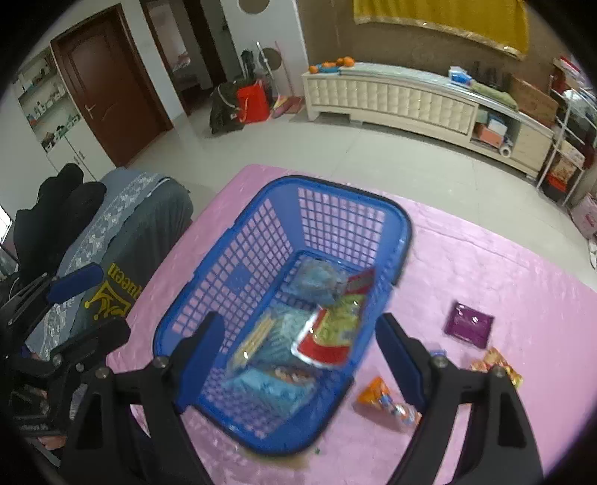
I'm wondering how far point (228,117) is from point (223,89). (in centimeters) 23.1 cm
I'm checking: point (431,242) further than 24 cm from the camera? yes
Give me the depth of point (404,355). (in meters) 0.077 m
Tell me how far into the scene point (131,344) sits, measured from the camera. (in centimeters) 29.5 cm
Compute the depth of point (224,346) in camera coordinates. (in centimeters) 26.6 cm
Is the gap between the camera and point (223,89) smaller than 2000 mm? yes
